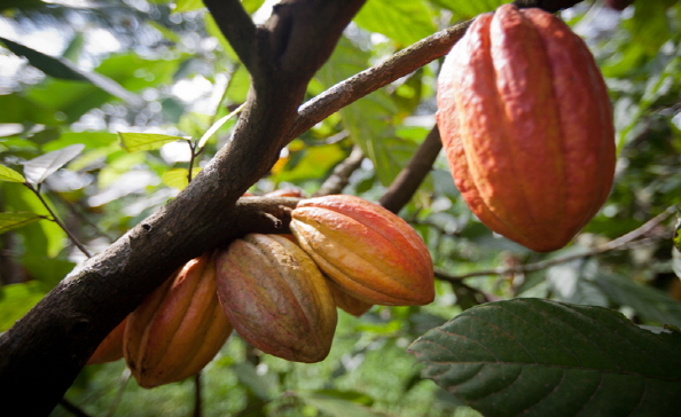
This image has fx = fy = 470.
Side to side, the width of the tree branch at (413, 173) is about 0.026 m.
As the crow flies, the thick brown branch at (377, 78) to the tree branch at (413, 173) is 0.217 m.
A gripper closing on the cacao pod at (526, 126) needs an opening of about 0.101 m.
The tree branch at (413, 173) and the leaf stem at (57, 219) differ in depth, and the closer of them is the leaf stem.
